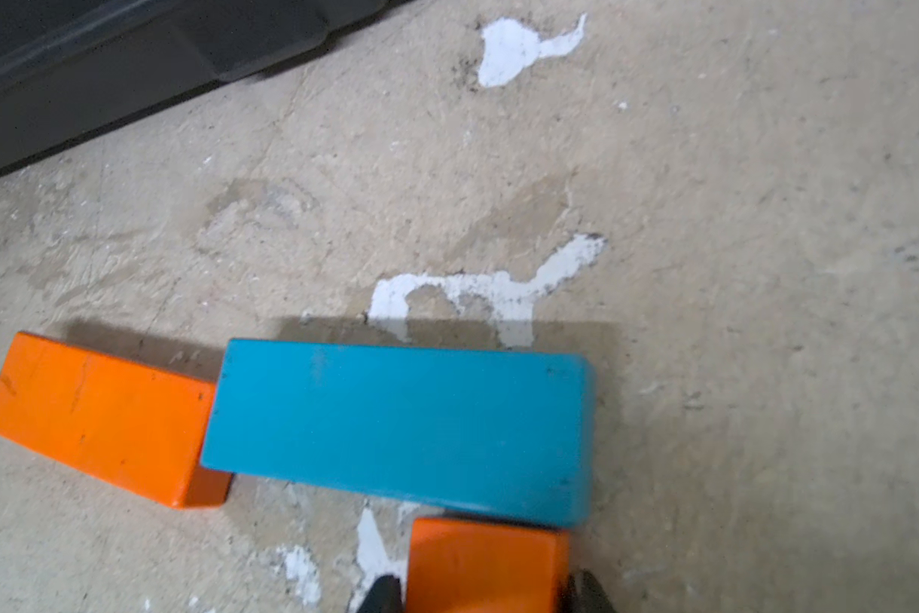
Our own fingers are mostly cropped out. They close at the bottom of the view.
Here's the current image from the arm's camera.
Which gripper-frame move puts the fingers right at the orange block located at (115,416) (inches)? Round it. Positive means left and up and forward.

4, 0, 2

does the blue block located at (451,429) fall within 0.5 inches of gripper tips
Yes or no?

No.

